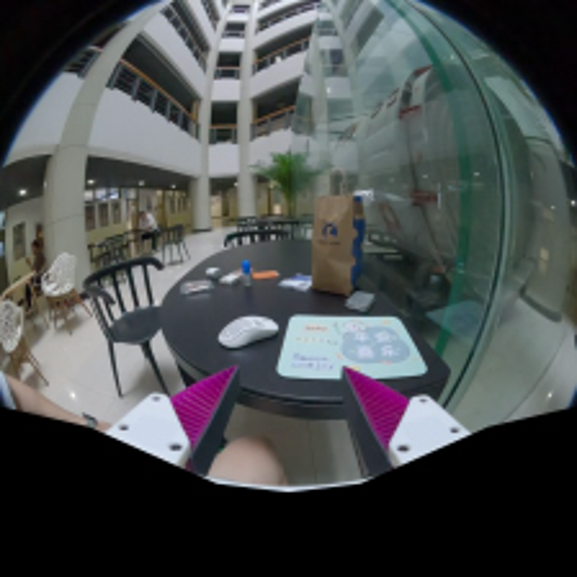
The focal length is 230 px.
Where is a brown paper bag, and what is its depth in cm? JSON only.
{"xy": [338, 245], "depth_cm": 60.9}
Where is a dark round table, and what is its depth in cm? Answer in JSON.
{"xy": [212, 297], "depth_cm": 66.1}
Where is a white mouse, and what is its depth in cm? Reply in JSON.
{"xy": [248, 328], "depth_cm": 43.3}
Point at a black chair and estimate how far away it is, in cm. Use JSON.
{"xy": [135, 325], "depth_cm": 104.3}
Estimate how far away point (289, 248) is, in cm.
138.0
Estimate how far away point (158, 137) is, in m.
4.13
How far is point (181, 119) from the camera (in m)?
4.86
